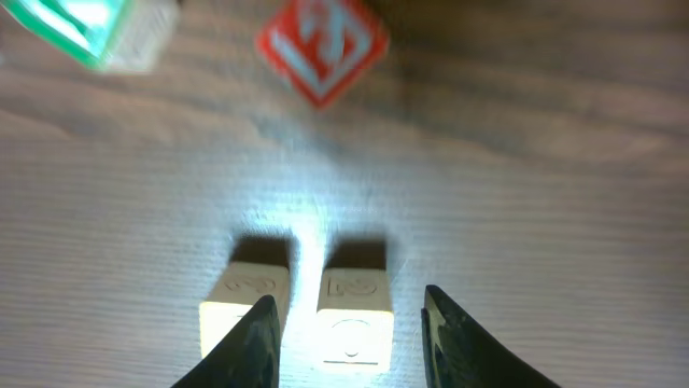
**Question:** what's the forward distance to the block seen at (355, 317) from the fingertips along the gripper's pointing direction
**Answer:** ~3.0 cm.

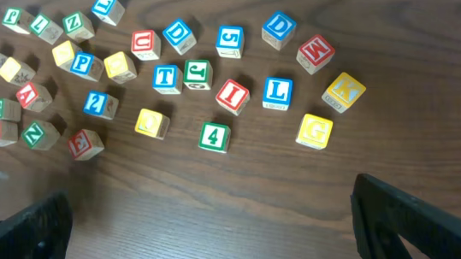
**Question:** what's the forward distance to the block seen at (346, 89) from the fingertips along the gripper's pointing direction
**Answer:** ~21.1 cm.

